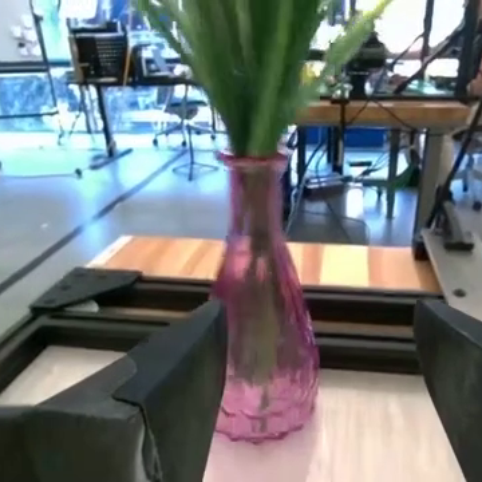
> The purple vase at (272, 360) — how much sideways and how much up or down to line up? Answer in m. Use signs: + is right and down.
(-0.014, 0.059)
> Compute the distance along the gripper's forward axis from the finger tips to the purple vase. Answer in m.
0.067
